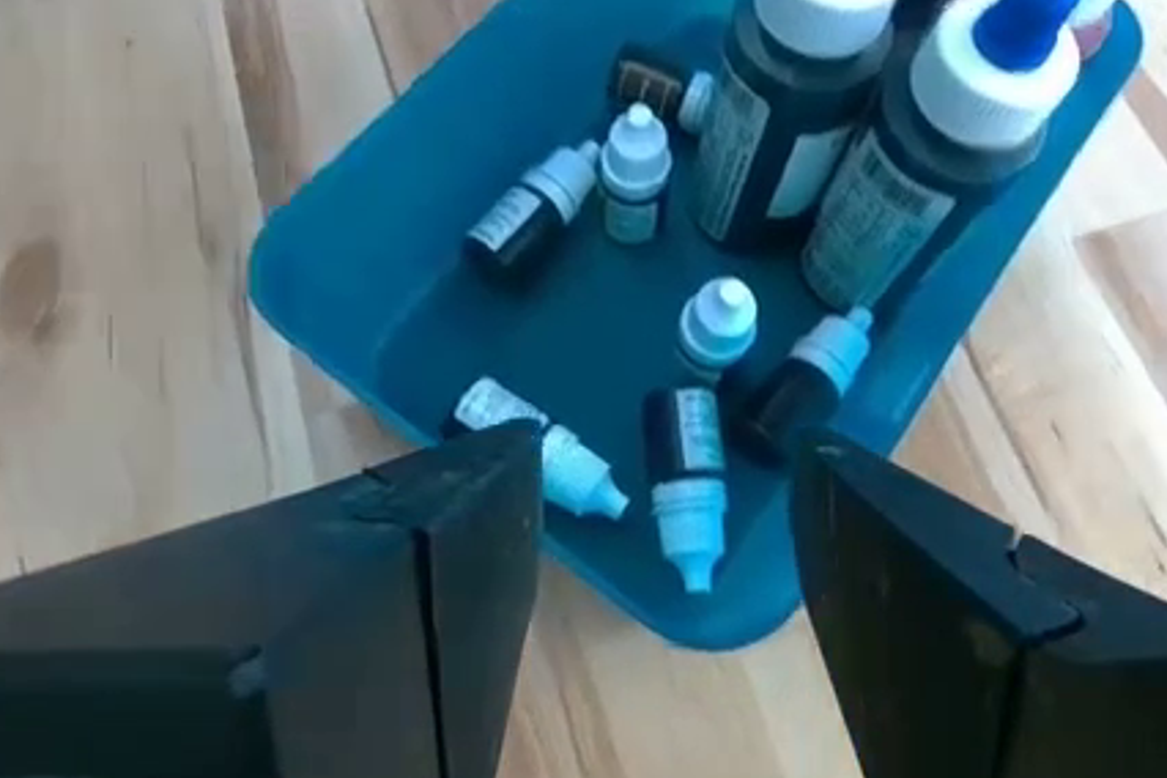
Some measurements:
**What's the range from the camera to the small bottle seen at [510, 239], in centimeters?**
Approx. 23.4 cm.

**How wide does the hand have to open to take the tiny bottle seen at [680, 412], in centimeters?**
Approx. 1.7 cm.

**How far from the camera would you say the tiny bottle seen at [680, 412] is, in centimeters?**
Approx. 21.4 cm.

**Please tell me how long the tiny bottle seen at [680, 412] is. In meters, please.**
Approx. 0.047 m.

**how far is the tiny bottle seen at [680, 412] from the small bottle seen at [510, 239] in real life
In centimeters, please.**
Approx. 6.3 cm.

